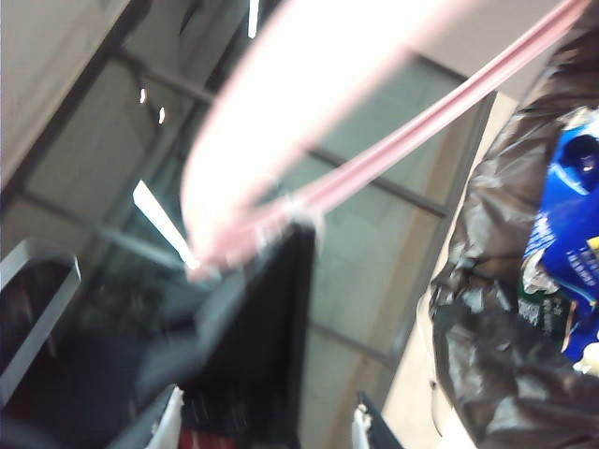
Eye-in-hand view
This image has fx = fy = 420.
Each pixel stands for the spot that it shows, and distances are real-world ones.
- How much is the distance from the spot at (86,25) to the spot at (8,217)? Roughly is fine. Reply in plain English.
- It comes to 1.2 m.
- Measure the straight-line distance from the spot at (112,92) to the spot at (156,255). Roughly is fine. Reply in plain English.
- My estimate is 1.2 m.
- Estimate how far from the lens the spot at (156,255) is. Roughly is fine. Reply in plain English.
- The spot at (156,255) sits about 2.7 m away.
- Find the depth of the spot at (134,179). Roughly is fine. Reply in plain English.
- Roughly 2.8 m.
